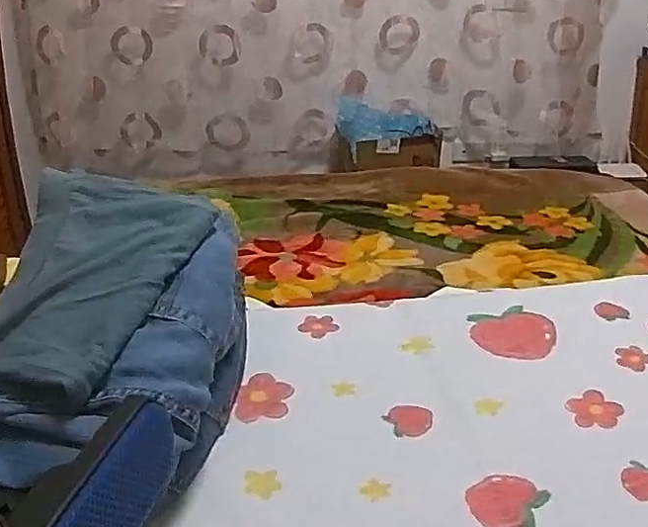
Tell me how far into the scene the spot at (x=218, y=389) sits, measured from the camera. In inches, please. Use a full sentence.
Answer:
The depth of the spot at (x=218, y=389) is 16.6 inches.
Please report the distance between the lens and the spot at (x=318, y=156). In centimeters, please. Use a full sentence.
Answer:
Looking through the camera, the spot at (x=318, y=156) is about 214.0 centimeters away.
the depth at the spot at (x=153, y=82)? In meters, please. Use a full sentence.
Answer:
From where the picture was taken, the spot at (x=153, y=82) is about 1.994 meters away.
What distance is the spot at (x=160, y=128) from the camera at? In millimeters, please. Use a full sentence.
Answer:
The camera is separated from the spot at (x=160, y=128) by 2062 millimeters.
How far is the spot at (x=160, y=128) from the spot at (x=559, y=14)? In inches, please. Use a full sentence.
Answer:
The distance separating the spot at (x=160, y=128) and the spot at (x=559, y=14) is roughly 57.3 inches.
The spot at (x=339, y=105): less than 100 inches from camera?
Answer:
Yep.
